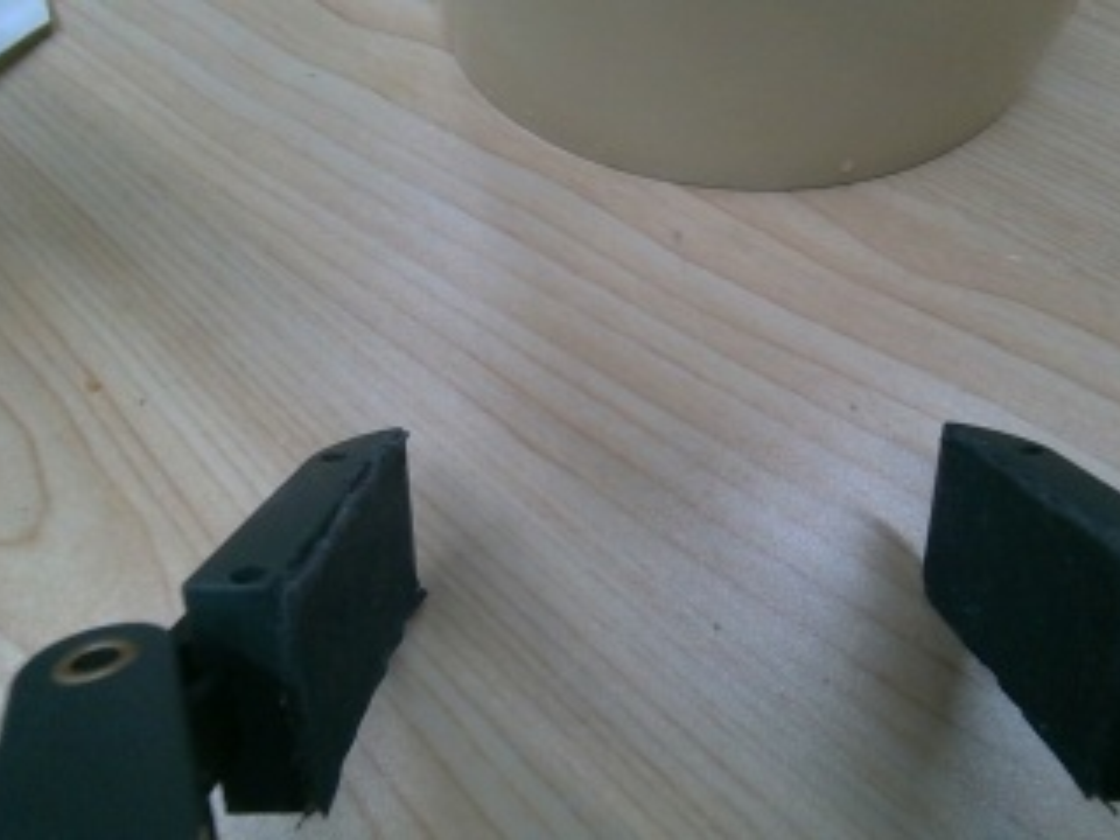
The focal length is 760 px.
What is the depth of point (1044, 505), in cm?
6.9
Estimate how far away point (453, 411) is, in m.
0.119
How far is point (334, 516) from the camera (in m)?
0.069
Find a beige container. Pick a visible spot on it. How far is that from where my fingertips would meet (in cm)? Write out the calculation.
Where the fingertips would meet: pixel (667, 463), depth ≈ 11.2 cm
Beige container: pixel (754, 96), depth ≈ 12.6 cm
Forward = object depth - fingertip depth = 12.6 - 11.2 = 1.4 cm
Right of the fingertips ≈ 1.6 cm
Down from the fingertips ≈ -6.0 cm
Straight-line distance = √(forward² + right² + down²) = √(1.4² + 1.6² + (-6.0)²) = 6.4 cm
